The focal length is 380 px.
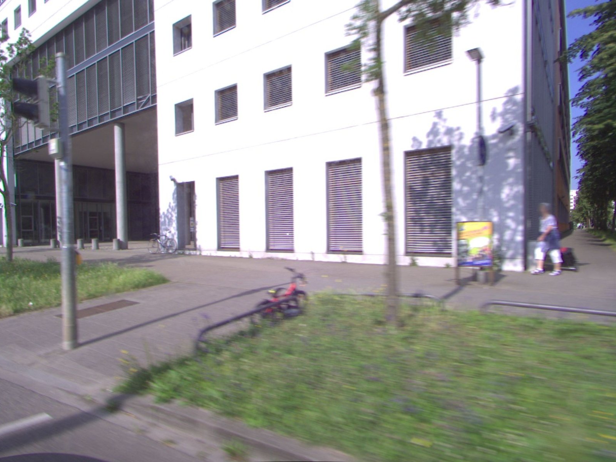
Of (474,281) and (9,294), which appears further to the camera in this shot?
(474,281)

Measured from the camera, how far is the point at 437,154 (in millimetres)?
10837

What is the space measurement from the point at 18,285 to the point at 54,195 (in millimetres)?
30236

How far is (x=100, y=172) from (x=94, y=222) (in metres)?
4.73

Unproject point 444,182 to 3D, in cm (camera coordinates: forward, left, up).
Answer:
(1064, -380, 130)

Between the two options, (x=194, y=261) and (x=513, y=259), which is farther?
(x=194, y=261)

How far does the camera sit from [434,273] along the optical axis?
390 inches

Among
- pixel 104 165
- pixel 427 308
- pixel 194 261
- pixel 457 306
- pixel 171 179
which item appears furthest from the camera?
pixel 104 165

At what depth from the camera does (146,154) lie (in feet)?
102

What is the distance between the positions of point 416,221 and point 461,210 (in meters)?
1.49

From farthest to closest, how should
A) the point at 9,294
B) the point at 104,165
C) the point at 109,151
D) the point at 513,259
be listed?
the point at 104,165 → the point at 109,151 → the point at 513,259 → the point at 9,294

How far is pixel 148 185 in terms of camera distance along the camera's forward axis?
40.6m

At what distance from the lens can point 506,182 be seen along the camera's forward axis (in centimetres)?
958

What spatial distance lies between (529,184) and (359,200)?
4708mm

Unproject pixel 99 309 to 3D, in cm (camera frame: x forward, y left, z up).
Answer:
(686, 386, -139)

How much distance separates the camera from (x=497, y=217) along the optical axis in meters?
9.70

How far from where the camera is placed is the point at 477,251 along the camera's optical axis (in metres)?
7.68

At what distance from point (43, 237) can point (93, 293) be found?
31168 mm

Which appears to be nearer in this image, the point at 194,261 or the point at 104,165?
the point at 194,261

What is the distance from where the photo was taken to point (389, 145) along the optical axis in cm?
461

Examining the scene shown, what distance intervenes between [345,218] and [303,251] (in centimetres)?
184

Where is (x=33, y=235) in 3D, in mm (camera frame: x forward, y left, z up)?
(32369, 23898, -412)

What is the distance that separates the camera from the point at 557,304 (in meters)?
6.23
